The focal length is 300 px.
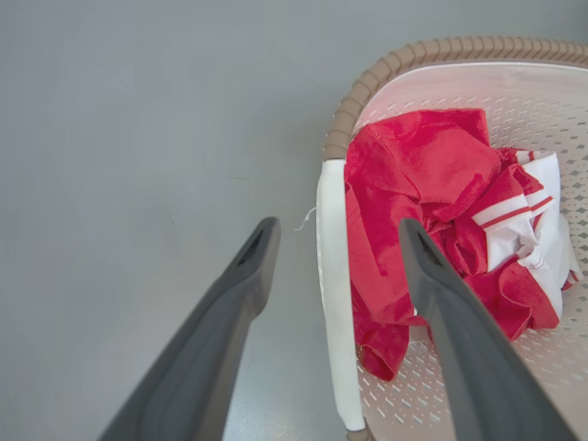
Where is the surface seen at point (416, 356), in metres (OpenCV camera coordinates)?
(0.093, 0.104, 0.220)

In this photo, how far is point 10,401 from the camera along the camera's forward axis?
23.5cm

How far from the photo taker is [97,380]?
242 millimetres

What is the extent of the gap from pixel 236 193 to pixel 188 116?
0.073m

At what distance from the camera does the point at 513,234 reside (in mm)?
198

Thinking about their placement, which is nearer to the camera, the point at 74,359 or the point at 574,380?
the point at 574,380

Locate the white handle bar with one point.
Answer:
[332, 245]

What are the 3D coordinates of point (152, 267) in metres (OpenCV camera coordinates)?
(-0.110, 0.037, 0.249)

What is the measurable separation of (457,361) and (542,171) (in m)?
0.221

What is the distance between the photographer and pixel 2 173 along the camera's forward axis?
232 mm

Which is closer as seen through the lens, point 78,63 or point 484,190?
point 484,190

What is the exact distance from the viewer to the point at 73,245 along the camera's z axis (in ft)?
0.788

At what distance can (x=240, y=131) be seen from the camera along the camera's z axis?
25.8cm

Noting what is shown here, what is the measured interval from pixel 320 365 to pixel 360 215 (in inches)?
6.65

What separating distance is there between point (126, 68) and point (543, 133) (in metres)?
0.340

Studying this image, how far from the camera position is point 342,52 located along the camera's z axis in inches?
10.62

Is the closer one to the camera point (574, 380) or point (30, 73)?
point (574, 380)

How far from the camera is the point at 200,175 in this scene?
254 millimetres
